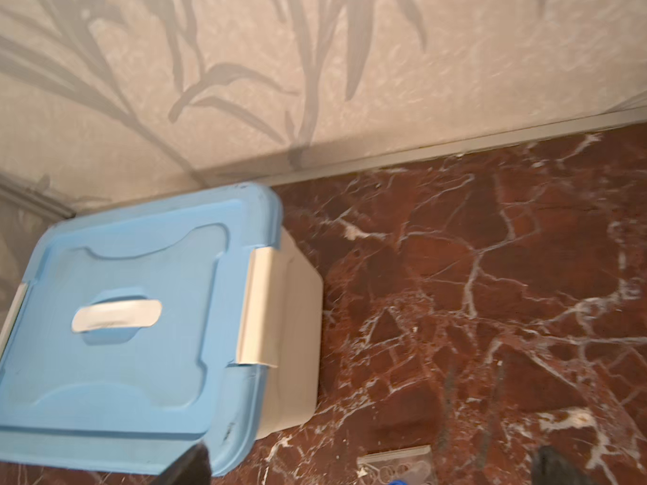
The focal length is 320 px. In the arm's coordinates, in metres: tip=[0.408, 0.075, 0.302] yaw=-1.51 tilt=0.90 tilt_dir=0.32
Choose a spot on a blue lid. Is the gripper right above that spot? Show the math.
Blue lid: pixel (154, 383)
Where the gripper would land: (446, 428)
Error right in the image ≈ -0.223 m
Error up in the image ≈ 0.037 m
Image right, in the arm's axes = (cos(yaw), sin(yaw)) = (cos(-1.51), sin(-1.51)) = (0.061, -0.998)
Image up, in the arm's axes = (-sin(yaw), cos(yaw)) = (0.998, 0.061)
Move = error right × image right + error up × image up = -0.223 × (0.061, -0.998) + 0.037 × (0.998, 0.061) = (0.023, 0.225) m
Goal = tip + move = (0.408, 0.075) + (0.023, 0.225) = (0.431, 0.300) m
Distance to move = √(0.023² + 0.225²) = 0.226 m
Lined up (within 0.02 m)? 0.226 ≥ 0.02, so no
